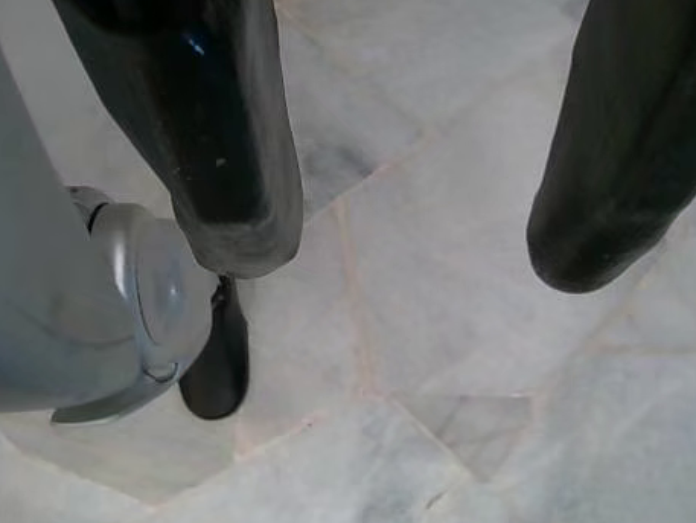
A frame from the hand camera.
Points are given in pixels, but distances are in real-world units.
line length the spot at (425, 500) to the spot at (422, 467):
33 millimeters
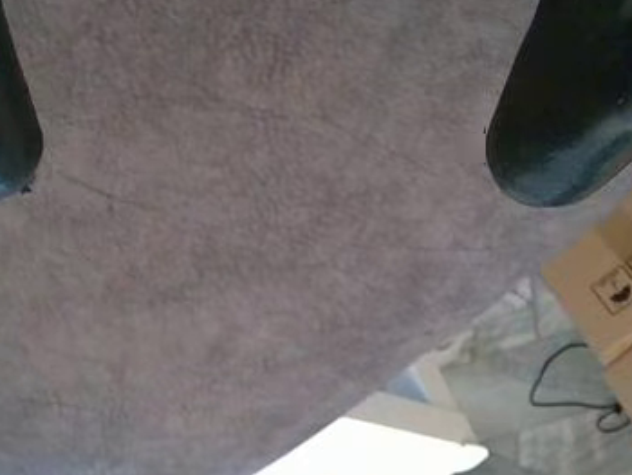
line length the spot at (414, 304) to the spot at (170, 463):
125 millimeters
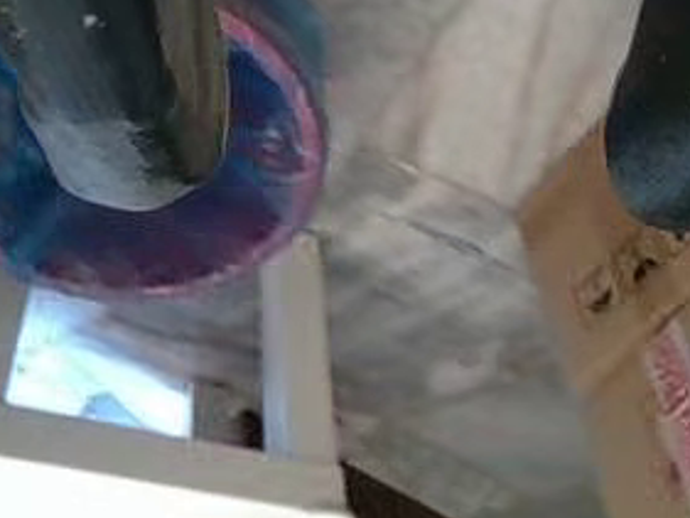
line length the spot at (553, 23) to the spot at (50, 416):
570 millimeters
